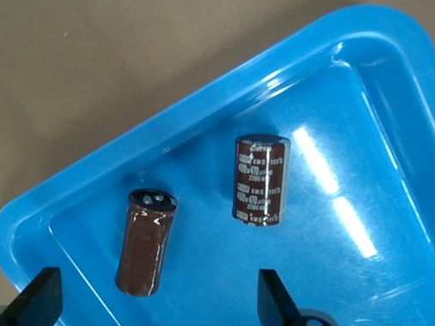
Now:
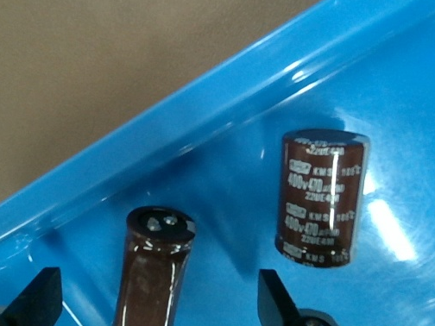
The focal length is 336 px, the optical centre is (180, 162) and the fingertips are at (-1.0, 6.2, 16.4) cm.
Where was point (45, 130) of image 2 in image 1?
[66, 133]
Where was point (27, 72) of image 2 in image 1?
[54, 91]
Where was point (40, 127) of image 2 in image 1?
[63, 130]
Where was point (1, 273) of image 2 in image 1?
[30, 240]
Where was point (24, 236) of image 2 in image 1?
[47, 213]
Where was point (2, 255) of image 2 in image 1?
[31, 226]
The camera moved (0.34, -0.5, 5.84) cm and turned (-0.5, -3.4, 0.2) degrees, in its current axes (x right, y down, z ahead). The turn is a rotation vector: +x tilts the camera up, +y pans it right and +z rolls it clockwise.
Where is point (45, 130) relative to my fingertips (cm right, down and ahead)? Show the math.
Same point in image 1: (66, 133)
Lens distortion: small
Corrected for the turn = (66, 133) rotated by (0.5, 3.4, -0.2) degrees = (88, 131)
Shift in x = 88 - 45 = 43 px
Pixels from centre = 88 - 180 = -92 px
Depth = (focal length * move right - pixels from centre * move ahead) / shift = (336 * 0.34 - (-92) * 5.84) / 43 = (114.24 - (-537.28)) / 43 = 651.52 / 43 = 15.2 cm
Right of the camera = (x - centre x) * depth / focal length = (45 - 180) * 15.2 / 336 = -6.1 cm
Down from the camera = (y - centre y) * depth / focal length = (130 - 162) * 15.2 / 336 = -1.4 cm
From the fingertips = (right, down, depth) - fingertips = (-6.1, -1.4, 15.2) - (-1.0, 6.2, 16.4) = (-5.1, -7.6, -1.2) cm
Between the fingers? no
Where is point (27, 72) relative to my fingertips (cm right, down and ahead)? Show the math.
Same point in image 1: (54, 91)
Lens distortion: small
Corrected for the turn = (54, 91) rotated by (0.5, 3.4, -0.2) degrees = (76, 90)
Shift in x = 76 - 27 = 49 px
Pixels from centre = 76 - 180 = -104 px
Depth = (focal length * move right - pixels from centre * move ahead) / shift = (336 * 0.34 - (-104) * 5.84) / 49 = (114.24 - (-607.36)) / 49 = 721.6 / 49 = 14.7 cm
Right of the camera = (x - centre x) * depth / focal length = (27 - 180) * 14.7 / 336 = -6.7 cm
Down from the camera = (y - centre y) * depth / focal length = (72 - 162) * 14.7 / 336 = -3.9 cm
From the fingertips = (right, down, depth) - fingertips = (-6.7, -3.9, 14.7) - (-1.0, 6.2, 16.4) = (-5.7, -10.1, -1.7) cm
Between the fingers? no
